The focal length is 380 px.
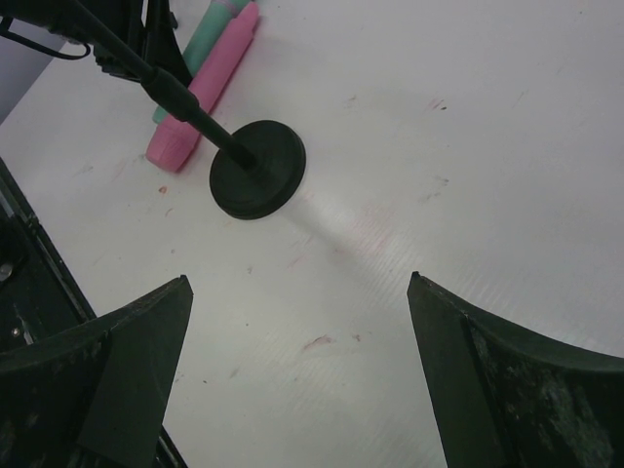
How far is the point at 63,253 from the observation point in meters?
0.500

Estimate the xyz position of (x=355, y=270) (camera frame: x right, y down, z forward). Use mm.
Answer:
(34, 29, 324)

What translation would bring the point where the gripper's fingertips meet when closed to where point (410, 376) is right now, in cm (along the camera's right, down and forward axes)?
(7.6, 8.3, 13.0)

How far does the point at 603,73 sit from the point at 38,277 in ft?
2.149

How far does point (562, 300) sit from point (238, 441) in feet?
0.888

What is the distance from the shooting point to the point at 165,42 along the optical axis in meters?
0.420

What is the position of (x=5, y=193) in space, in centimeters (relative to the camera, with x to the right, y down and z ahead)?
(-50.5, -6.9, 61.7)

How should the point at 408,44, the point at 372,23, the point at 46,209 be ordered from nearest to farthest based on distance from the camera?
1. the point at 408,44
2. the point at 372,23
3. the point at 46,209

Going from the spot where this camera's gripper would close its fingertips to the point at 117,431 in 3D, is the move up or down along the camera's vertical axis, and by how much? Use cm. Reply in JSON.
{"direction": "down", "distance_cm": 2.9}

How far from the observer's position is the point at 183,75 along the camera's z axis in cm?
45.3

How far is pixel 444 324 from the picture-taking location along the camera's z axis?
0.357 feet

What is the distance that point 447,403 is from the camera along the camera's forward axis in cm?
10.8

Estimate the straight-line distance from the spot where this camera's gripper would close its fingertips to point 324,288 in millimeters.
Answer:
183

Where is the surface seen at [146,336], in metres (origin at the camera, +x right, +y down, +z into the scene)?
(-0.049, 0.029, 0.111)

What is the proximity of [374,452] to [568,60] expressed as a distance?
0.341 m

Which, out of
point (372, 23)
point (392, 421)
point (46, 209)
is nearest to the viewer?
point (392, 421)

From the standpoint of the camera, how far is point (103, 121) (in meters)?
0.564

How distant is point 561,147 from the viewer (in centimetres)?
28.7

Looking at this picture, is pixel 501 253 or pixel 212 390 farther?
pixel 212 390

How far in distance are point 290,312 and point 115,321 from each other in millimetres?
242

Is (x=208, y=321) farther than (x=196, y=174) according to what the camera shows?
No

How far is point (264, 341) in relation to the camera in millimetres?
337

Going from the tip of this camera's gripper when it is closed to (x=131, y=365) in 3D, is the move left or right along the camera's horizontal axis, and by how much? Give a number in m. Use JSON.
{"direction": "left", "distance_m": 0.043}

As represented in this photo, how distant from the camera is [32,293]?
499 millimetres

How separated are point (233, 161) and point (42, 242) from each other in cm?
33.7

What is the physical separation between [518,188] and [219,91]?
1.137ft

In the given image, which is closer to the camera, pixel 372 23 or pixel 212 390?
pixel 212 390
